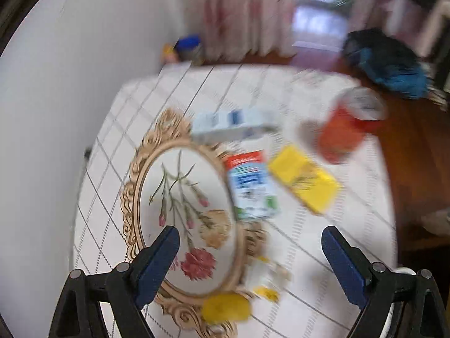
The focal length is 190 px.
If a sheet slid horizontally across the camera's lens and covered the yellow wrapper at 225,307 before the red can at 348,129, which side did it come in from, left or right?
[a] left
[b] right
a
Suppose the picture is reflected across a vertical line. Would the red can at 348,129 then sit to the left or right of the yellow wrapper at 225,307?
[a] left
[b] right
a
